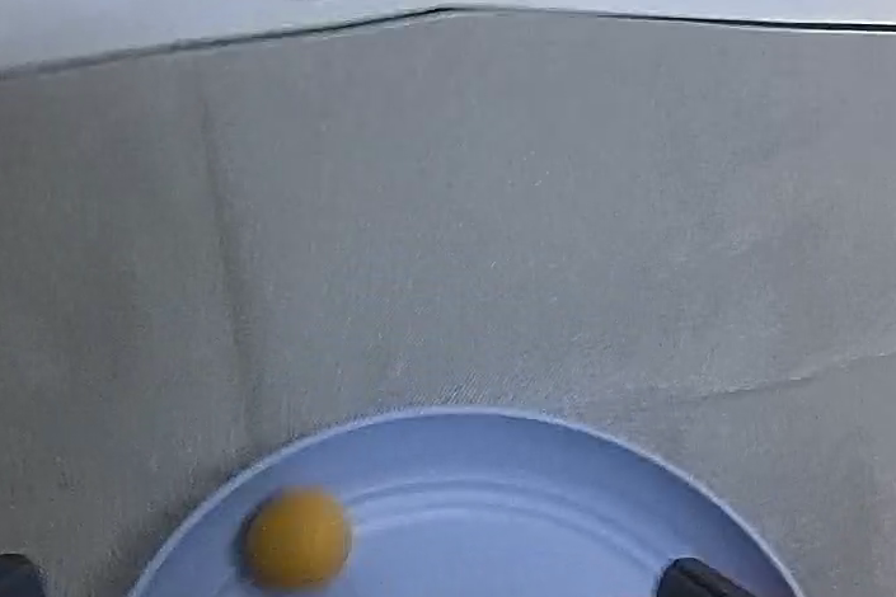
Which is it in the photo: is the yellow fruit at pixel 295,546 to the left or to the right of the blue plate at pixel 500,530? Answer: Left
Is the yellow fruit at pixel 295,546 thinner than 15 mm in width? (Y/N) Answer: N
